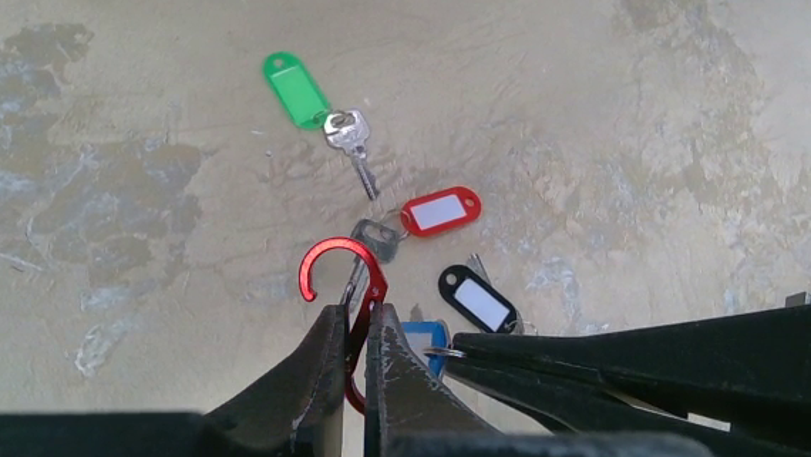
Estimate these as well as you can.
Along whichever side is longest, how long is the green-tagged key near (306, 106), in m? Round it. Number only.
0.05
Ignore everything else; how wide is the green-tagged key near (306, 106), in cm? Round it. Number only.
2
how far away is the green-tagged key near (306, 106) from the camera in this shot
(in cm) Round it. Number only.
30
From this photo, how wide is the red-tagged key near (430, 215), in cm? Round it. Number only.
2
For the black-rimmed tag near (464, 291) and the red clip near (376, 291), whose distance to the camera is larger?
black-rimmed tag
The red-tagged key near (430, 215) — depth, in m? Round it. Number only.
0.30
